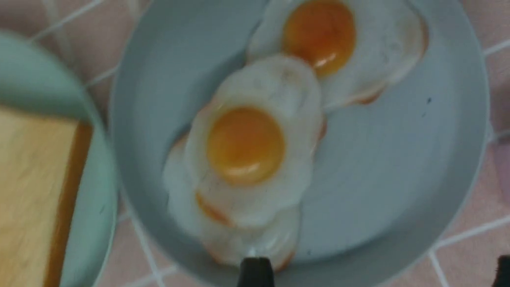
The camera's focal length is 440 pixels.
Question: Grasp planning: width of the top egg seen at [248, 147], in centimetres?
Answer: 6.6 cm

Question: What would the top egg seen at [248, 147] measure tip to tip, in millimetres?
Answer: 94 mm

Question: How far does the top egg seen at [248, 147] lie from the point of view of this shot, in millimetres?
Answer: 227 mm

